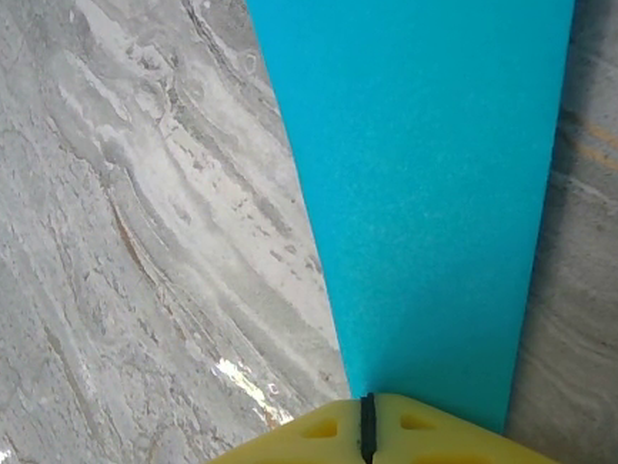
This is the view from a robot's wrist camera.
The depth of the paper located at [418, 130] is 7.7 centimetres.
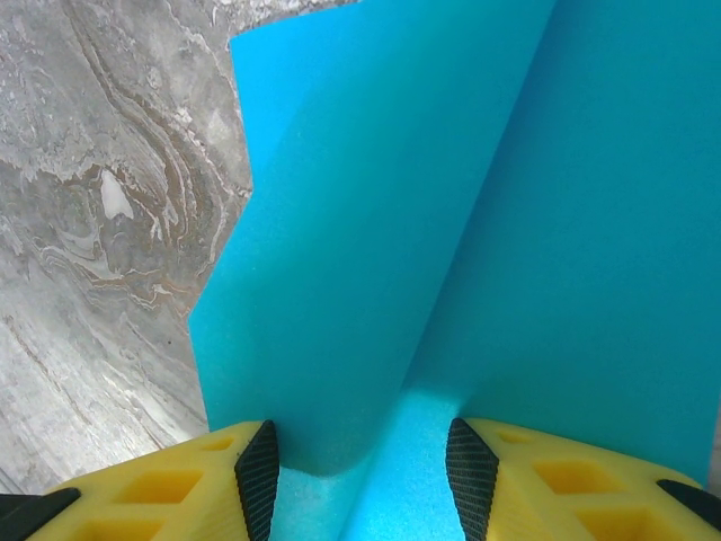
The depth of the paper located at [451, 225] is 7.9 centimetres.
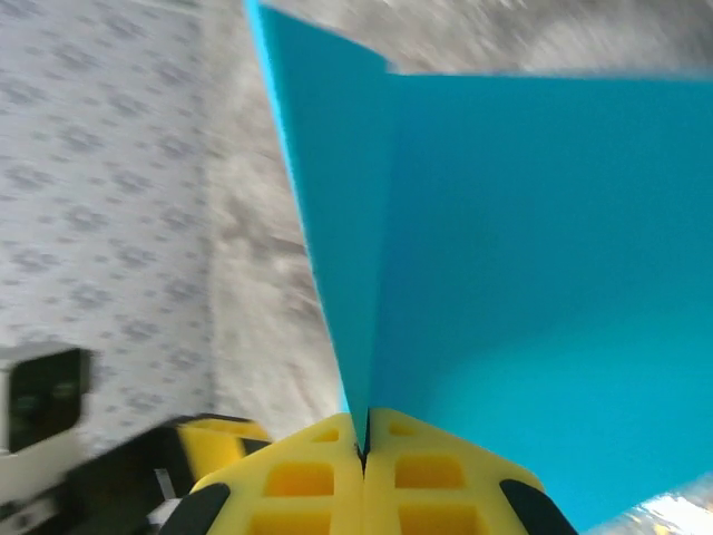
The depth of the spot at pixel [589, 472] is 12.4 centimetres.
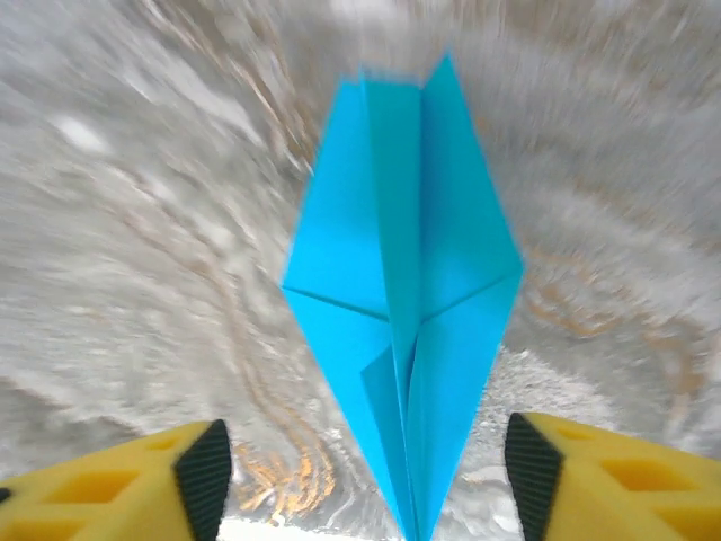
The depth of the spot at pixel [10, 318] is 22.9 centimetres.
